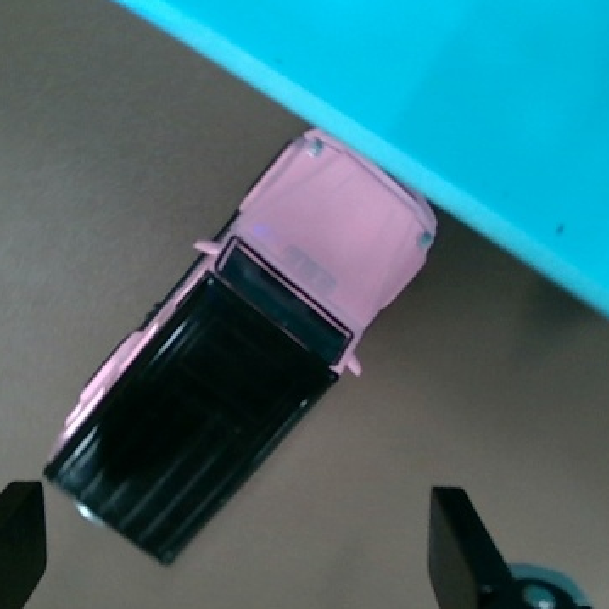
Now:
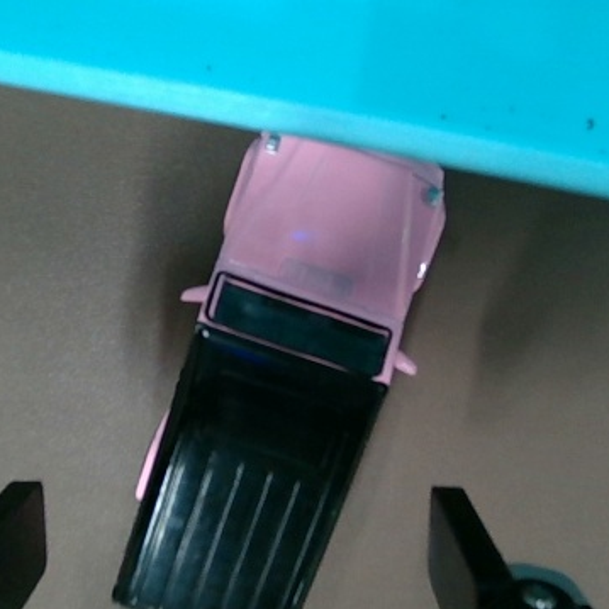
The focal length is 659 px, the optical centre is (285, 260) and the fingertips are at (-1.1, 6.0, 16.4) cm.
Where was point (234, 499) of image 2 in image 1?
[177, 424]
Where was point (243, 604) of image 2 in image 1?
[153, 513]
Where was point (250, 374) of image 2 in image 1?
[235, 327]
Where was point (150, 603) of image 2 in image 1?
[73, 487]
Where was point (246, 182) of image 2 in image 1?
[282, 171]
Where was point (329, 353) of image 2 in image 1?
[299, 334]
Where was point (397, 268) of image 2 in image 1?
[375, 286]
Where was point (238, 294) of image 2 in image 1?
[242, 259]
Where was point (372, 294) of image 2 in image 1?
[348, 299]
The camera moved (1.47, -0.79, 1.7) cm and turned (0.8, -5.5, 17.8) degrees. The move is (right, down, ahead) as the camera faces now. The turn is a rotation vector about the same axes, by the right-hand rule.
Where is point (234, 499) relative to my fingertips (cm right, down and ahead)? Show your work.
In image 1: (177, 424)
Lens distortion: small
Without the rotation = (177, 424) rotated by (-0.8, 5.5, -17.8) degrees = (296, 448)
Shift in x = 296 - 234 = 62 px
Pixels from centre = 296 - 285 = 11 px
Depth = (focal length · move right - pixels from centre · move ahead) / shift = (659 · 1.47 - 11 · 1.7) / 62 = (968.73 - 18.7) / 62 = 950.03 / 62 = 15.3 cm
Right of the camera = (x - centre x) · depth / focal length = (234 - 285) · 15.3 / 659 = -1.2 cm
Down from the camera = (y - centre y) · depth / focal length = (499 - 260) · 15.3 / 659 = 5.5 cm
From the fingertips = (right, down, depth) - fingertips = (-1.2, 5.5, 15.3) - (-1.1, 6.0, 16.4) = (-0.1, -0.5, -1.1) cm
Between the fingers? yes
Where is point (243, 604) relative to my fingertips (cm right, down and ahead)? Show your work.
In image 1: (153, 513)
Lens distortion: small
Without the rotation = (153, 513) rotated by (-0.8, 5.5, -17.8) degrees = (300, 540)
Shift in y = 540 - 604 = -64 px
Pixels from centre = 540 - 260 = 280 px
Depth = (focal length · move down - pixels from centre · move ahead) / shift = (659 · (-0.79) - 280 · 1.7) / (-64) = (-520.61 - 476) / (-64) = -996.61 / (-64) = 15.6 cm
Right of the camera = (x - centre x) · depth / focal length = (243 - 285) · 15.6 / 659 = -1.0 cm
Down from the camera = (y - centre y) · depth / focal length = (604 - 260) · 15.6 / 659 = 8.1 cm
From the fingertips = (right, down, depth) - fingertips = (-1.0, 8.1, 15.6) - (-1.1, 6.0, 16.4) = (0.1, 2.1, -0.8) cm
Between the fingers? no
